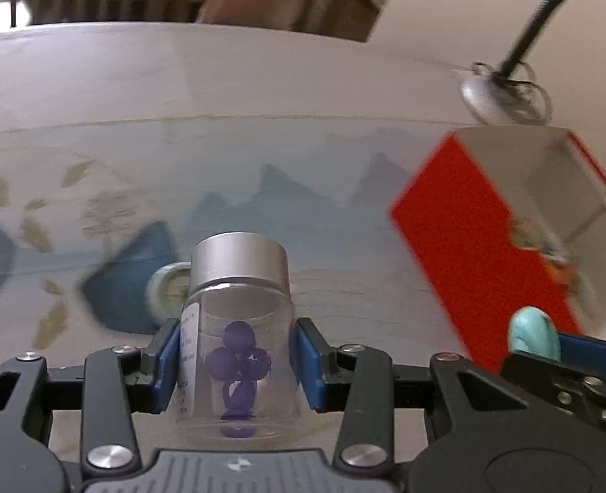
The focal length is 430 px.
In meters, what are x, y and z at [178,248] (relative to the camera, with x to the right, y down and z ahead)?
(-0.089, 0.002, 0.300)

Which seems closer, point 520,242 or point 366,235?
point 520,242

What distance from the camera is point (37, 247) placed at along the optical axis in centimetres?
25.5

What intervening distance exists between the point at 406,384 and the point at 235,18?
100.2 cm

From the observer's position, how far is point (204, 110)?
39.2cm

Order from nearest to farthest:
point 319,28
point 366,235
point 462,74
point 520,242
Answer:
point 520,242, point 366,235, point 462,74, point 319,28

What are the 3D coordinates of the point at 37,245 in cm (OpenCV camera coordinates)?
(-18.2, 0.1, 25.7)

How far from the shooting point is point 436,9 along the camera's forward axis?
96.4 centimetres

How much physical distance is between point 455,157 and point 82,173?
0.295 m

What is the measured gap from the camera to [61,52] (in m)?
0.368

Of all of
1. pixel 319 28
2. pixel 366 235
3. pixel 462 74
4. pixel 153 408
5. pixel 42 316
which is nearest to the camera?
pixel 153 408

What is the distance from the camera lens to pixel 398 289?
1.161 ft

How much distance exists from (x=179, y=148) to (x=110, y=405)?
312mm

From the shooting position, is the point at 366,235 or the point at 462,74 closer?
the point at 366,235

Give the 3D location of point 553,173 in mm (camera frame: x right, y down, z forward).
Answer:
(335, -90, 497)

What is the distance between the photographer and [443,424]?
0.253 feet

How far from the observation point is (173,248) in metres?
0.298

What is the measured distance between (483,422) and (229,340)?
7.4 centimetres

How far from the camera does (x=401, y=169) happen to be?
44.8 cm

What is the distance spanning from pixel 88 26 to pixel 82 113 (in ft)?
0.537

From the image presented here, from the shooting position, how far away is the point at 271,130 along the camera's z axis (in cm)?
40.8

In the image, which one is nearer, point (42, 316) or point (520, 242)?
point (42, 316)

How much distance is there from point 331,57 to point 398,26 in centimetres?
70.2
